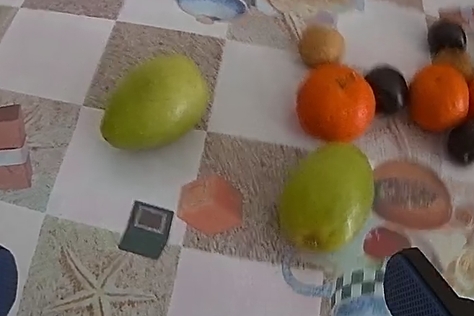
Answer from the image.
Distance of the orange at pixel [335, 96] relative to the green fruit at pixel [159, 99]?
Options: 34 cm | 4 cm | 8 cm | 17 cm
8 cm
Could you tell me the width of the green fruit at pixel [159, 99]?
Options: 4 cm | 7 cm
4 cm
Okay, and how long is the green fruit at pixel [159, 99]?
Options: 12 cm | 5 cm
5 cm
Say the depth of the orange at pixel [335, 96].
Options: 35 cm | 20 cm
20 cm
Quick one: depth of the green fruit at pixel [159, 99]?
Options: 19 cm | 13 cm
19 cm
